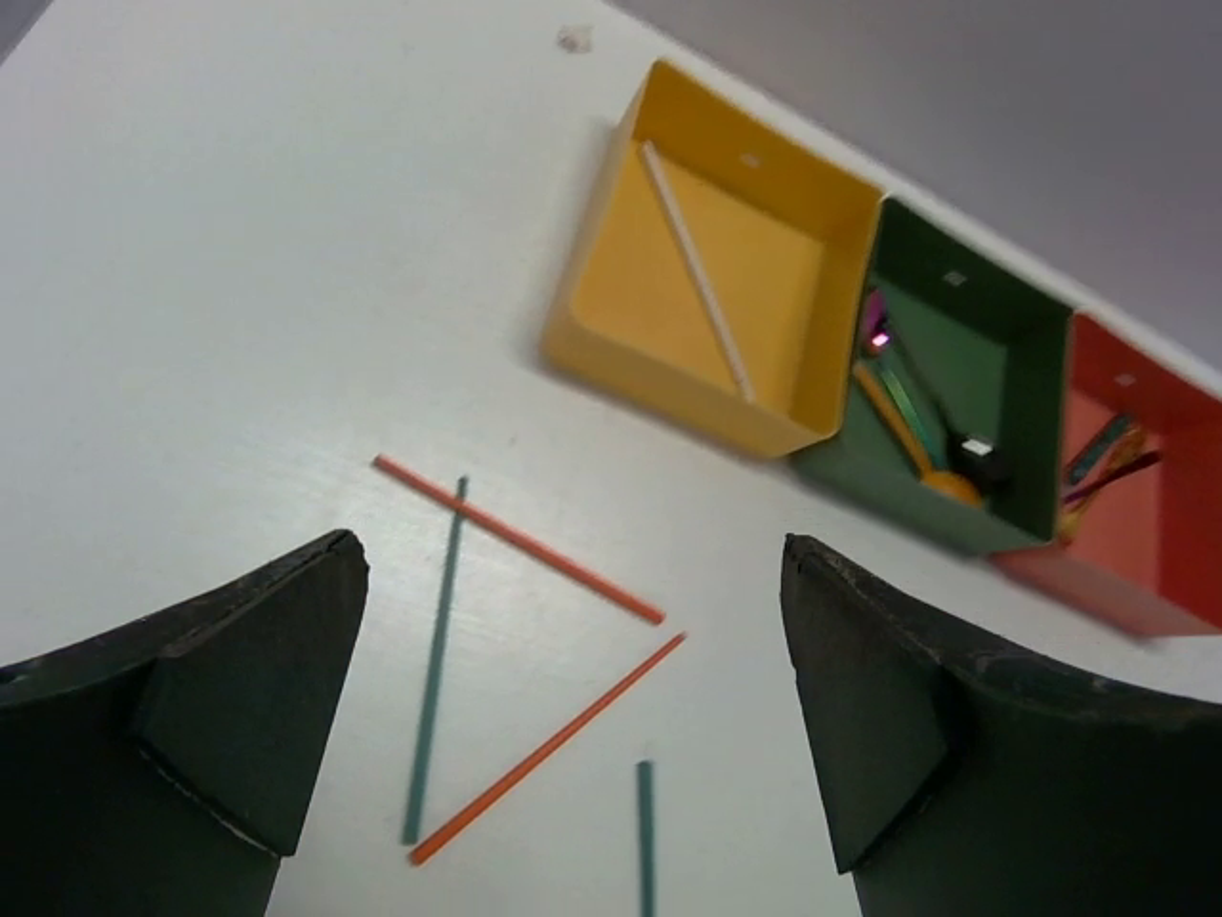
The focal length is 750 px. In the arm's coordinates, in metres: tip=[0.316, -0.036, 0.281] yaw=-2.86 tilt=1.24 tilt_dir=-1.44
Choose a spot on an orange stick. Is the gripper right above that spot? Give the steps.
Orange stick: pixel (485, 801)
Spot straight below the gripper: (378, 648)
Gap right in the image ≈ 0.060 m
Gap up in the image ≈ -0.074 m
Image right, in the arm's axes = (cos(yaw), sin(yaw)) = (cos(-2.86), sin(-2.86)) = (-0.961, -0.278)
Image up, in the arm's axes = (-sin(yaw), cos(yaw)) = (0.278, -0.961)
Move = gap right * image right + gap up * image up = 0.060 * (-0.961, -0.278) + (-0.074) * (0.278, -0.961) = (-0.078, 0.054) m
Goal = tip + move = (0.316, -0.036) + (-0.078, 0.054) = (0.238, 0.018) m
Distance to move = sqrt((-0.078)^2 + 0.054^2) = 0.095 m
Lined up (within 0.02 m)? 0.095 >= 0.02, so no
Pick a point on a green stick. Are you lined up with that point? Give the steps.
Green stick: pixel (455, 524)
Spot straight below the gripper: (378, 648)
Gap right in the image ≈ 0.034 m
Gap up in the image ≈ 0.068 m
Image right, in the arm's axes = (cos(yaw), sin(yaw)) = (cos(-2.86), sin(-2.86)) = (-0.961, -0.278)
Image up, in the arm's axes = (-sin(yaw), cos(yaw)) = (0.278, -0.961)
Move = gap right * image right + gap up * image up = 0.034 * (-0.961, -0.278) + 0.068 * (0.278, -0.961) = (-0.014, -0.075) m
Goal = tip + move = (0.316, -0.036) + (-0.014, -0.075) = (0.302, -0.111) m
Distance to move = sqrt((-0.014)^2 + (-0.075)^2) = 0.076 m
Lined up (within 0.02 m)? 0.076 >= 0.02, so no
